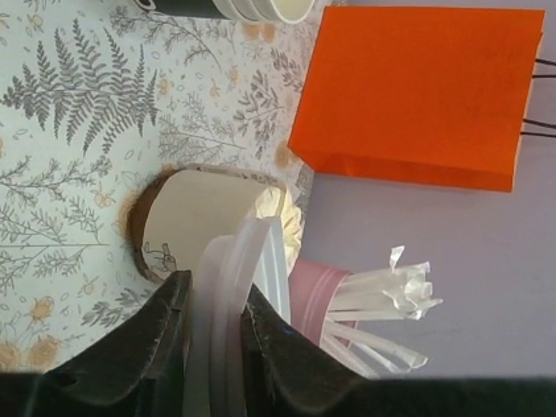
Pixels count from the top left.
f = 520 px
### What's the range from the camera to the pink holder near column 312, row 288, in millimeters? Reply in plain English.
501 mm or so.

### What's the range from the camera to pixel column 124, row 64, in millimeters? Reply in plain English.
423 mm or so.

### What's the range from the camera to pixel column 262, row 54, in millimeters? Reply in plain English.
609 mm or so.

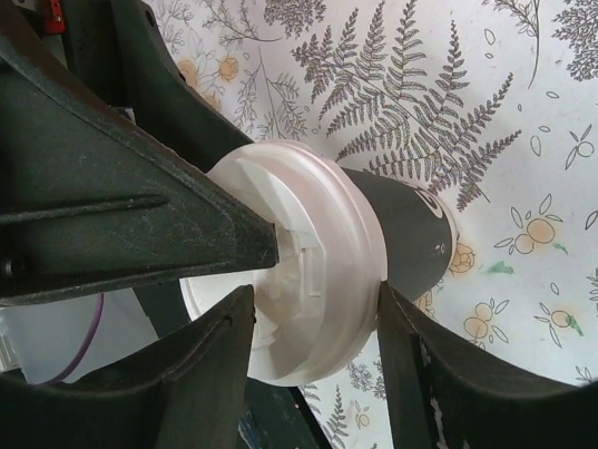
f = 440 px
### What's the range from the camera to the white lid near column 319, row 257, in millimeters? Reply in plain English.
139 mm or so.

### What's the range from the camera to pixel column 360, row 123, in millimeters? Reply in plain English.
267 mm or so.

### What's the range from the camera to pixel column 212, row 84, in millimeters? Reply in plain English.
352 mm or so.

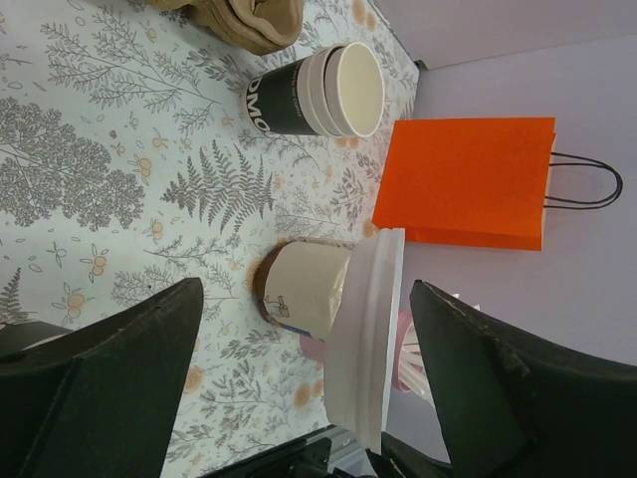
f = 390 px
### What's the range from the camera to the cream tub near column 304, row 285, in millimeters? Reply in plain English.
441 mm or so.

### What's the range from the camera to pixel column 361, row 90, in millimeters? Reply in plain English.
389 mm or so.

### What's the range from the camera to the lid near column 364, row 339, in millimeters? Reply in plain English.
144 mm or so.

